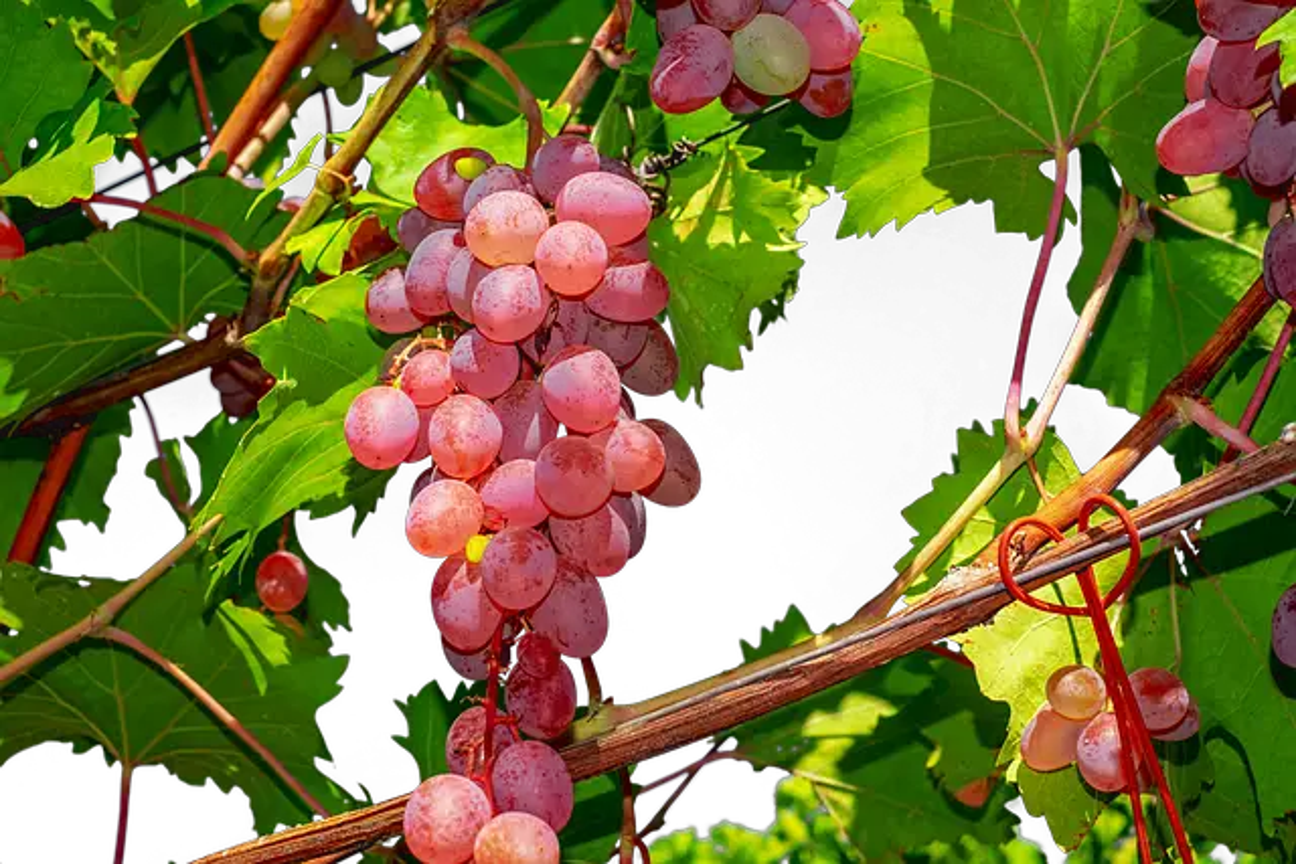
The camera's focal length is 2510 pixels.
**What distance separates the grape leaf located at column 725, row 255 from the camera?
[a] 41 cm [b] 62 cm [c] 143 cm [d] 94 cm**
[b] 62 cm

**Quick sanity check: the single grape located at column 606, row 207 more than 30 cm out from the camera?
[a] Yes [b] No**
[a] Yes

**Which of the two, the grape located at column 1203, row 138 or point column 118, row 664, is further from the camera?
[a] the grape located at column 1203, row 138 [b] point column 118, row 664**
[b] point column 118, row 664

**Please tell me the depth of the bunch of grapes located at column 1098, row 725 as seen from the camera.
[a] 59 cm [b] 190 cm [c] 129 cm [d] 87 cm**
[a] 59 cm

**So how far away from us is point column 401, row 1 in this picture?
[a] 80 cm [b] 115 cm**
[a] 80 cm

